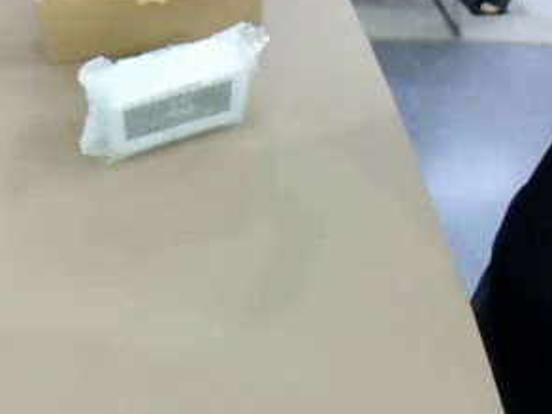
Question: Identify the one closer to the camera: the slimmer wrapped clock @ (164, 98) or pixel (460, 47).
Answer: The slimmer wrapped clock @ (164, 98), I think.

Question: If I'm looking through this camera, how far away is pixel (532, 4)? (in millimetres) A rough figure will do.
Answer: Approximately 2588 mm.

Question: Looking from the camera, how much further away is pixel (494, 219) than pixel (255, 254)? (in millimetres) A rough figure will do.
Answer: By about 1273 mm.

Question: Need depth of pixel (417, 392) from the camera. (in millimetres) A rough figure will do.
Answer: That's 530 mm.

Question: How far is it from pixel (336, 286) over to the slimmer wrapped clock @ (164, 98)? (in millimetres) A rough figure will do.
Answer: It's about 226 mm.

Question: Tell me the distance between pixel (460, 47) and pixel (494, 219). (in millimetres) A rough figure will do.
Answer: About 741 mm apart.

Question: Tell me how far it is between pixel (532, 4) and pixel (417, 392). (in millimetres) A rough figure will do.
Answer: It's about 2459 mm.

